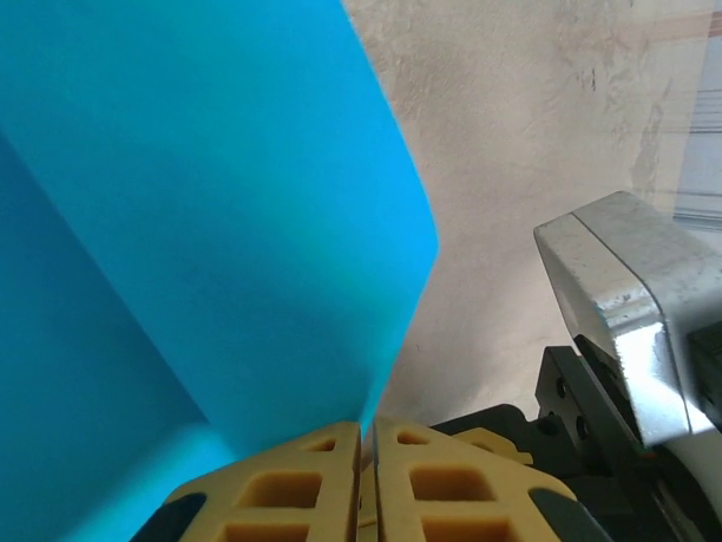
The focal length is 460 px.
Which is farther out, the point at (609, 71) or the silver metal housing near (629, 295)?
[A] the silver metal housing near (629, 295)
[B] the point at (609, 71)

[B] the point at (609, 71)

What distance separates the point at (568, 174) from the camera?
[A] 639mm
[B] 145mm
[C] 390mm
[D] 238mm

[D] 238mm

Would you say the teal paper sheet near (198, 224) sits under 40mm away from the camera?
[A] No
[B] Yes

[A] No

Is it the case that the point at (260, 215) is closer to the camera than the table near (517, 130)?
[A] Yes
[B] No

[A] Yes

